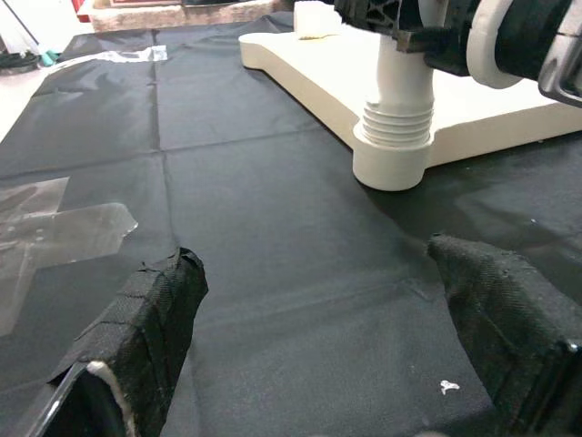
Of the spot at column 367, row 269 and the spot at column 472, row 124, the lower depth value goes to the spot at column 367, row 269.
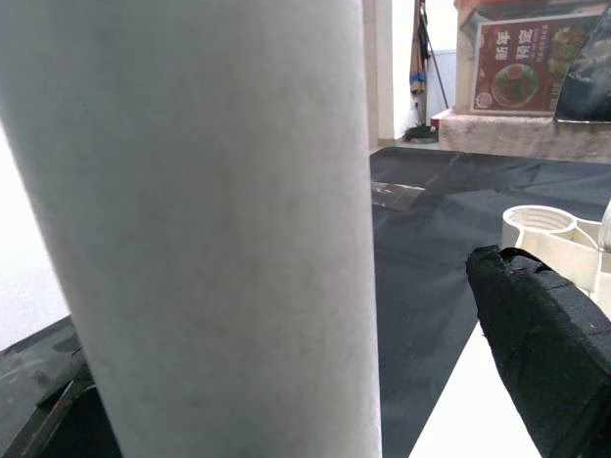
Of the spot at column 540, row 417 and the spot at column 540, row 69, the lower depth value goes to the spot at column 540, row 417.
